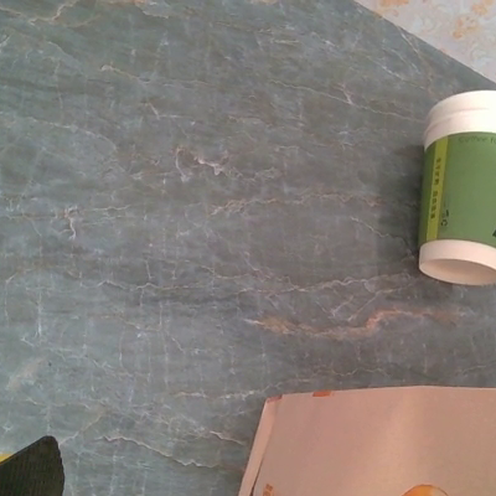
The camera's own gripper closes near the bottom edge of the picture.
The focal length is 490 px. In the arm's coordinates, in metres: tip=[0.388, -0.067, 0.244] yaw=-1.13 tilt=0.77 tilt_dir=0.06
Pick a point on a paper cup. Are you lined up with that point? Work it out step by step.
Paper cup: pixel (484, 135)
Going straight down, the gripper lands at: (164, 442)
Offset right in the picture ≈ 0.207 m
Offset up in the picture ≈ 0.209 m
Picture right, in the arm's axes = (cos(yaw), sin(yaw)) = (cos(-1.13), sin(-1.13)) = (0.427, -0.904)
Picture up, in the arm's axes = (-sin(yaw), cos(yaw)) = (0.904, 0.427)
Move = offset right · picture right + offset up · picture up = 0.207 · (0.427, -0.904) + 0.209 · (0.904, 0.427) = (0.277, -0.098) m
Goal = tip + move = (0.388, -0.067) + (0.277, -0.098) = (0.665, -0.165) m
Length of the move = √(0.277² + (-0.098)²) = 0.294 m
Lined up (within 0.02 m)? 0.294 ≥ 0.02, so no
